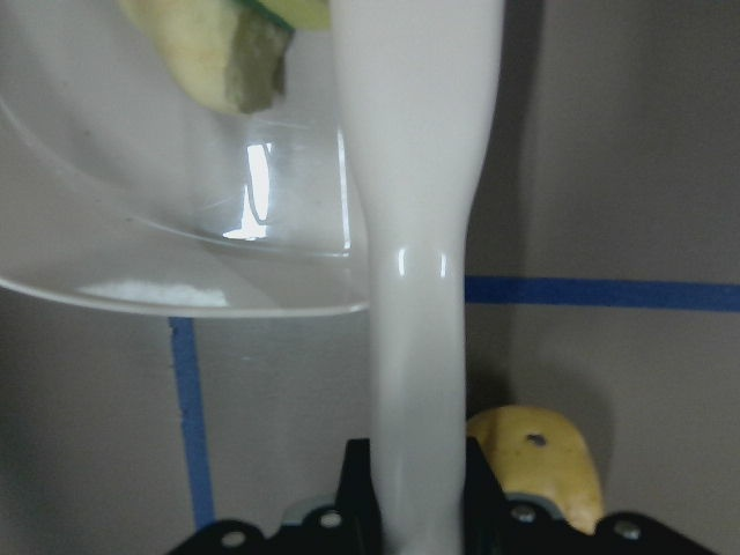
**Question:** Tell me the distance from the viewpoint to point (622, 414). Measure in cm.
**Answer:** Close to 20.0 cm.

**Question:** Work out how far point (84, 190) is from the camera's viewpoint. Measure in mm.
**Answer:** 176 mm, roughly.

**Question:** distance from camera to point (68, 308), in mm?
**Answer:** The depth is 206 mm.

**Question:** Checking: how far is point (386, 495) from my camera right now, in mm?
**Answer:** I'd say 121 mm.

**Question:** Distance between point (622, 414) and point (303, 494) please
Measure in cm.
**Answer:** About 13.1 cm, straight-line.

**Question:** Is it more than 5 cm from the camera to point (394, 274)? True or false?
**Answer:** True.

